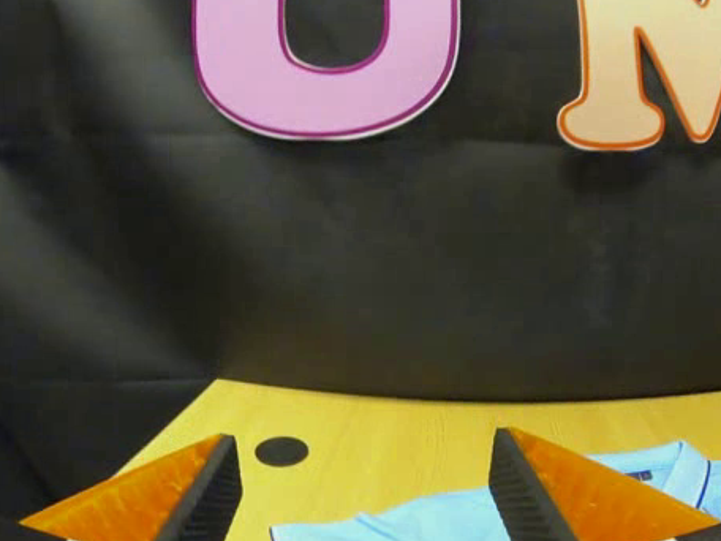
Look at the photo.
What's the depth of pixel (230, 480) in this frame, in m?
Estimated at 0.133 meters.

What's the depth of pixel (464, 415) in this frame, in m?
Estimated at 0.500 meters.

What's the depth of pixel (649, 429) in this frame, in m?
Estimated at 0.432 meters.

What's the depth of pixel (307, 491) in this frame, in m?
Estimated at 0.390 meters.

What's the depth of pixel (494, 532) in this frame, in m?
Estimated at 0.323 meters.

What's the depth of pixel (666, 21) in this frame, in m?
Estimated at 0.369 meters.

